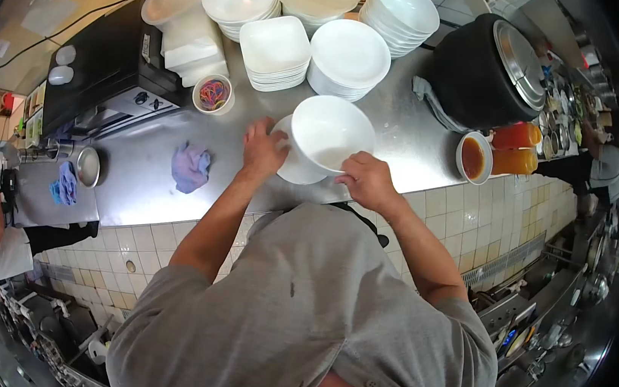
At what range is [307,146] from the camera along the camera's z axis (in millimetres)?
462

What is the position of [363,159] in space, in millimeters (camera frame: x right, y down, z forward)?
(103, -63, 431)

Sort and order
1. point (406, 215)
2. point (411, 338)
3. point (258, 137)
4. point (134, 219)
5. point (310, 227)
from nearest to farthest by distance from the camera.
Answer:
point (411, 338) → point (310, 227) → point (406, 215) → point (258, 137) → point (134, 219)

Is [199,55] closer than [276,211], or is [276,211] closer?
[199,55]

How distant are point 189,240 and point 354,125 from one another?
41.7 cm

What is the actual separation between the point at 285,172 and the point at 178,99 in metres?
0.387

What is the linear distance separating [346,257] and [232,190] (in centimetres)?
29.9

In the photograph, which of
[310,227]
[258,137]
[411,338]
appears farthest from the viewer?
[258,137]

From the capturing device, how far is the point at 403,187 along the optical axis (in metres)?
0.665

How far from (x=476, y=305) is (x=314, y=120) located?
2.769 m

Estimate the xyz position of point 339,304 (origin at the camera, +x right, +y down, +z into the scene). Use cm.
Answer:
(3.3, 11.5, 22.1)

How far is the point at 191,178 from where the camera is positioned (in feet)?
1.953

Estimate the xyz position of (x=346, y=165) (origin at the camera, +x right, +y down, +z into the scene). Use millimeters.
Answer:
(70, -52, 432)

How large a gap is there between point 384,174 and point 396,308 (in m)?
0.270

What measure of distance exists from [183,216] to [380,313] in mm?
634

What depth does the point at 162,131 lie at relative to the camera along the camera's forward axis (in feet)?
1.996

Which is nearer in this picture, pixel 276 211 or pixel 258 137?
pixel 258 137

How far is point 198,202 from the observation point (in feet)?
2.130

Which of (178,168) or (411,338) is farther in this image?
(178,168)

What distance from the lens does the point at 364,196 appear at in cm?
43.5

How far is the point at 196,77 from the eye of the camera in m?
0.560

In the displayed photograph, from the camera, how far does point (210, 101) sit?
1.765ft

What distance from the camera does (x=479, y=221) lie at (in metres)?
1.901
